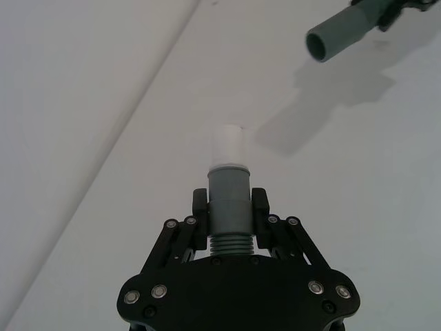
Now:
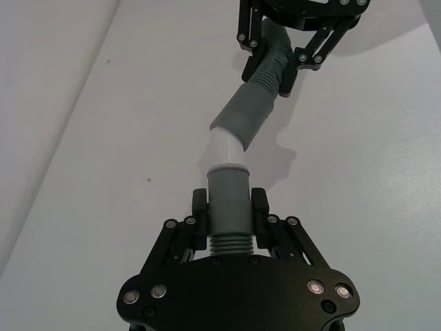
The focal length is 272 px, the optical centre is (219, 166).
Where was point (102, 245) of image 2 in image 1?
[199, 171]
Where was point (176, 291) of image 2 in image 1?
on the gripper
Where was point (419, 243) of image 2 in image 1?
out of view
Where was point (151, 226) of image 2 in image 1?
[252, 168]
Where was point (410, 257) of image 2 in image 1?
out of view
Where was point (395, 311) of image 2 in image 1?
out of view
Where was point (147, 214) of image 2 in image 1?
[249, 155]
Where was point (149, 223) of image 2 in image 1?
[251, 164]
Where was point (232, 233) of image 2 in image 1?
moved
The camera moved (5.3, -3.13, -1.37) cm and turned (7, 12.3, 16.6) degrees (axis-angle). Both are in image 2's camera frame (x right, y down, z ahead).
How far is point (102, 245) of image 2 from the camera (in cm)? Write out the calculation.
In image 1: (199, 171)
Lens distortion: small
Corrected for the turn = (199, 171) rotated by (-7, -12.3, -16.6) degrees = (146, 220)
Disparity in x = 146 - 102 = 44 px
Pixels from centre = 146 - 219 = -73 px
Depth = (focal length * move right - pixels from centre * move ahead) / disparity = (272 * 5.3 - (-73) * (-1.37)) / 44 = (1441.6 - 100.01) / 44 = 1341.59 / 44 = 30.5 cm
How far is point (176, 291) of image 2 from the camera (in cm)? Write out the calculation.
In image 1: it moves with the camera, so can't triangulate
Depth ~ 9.6 cm
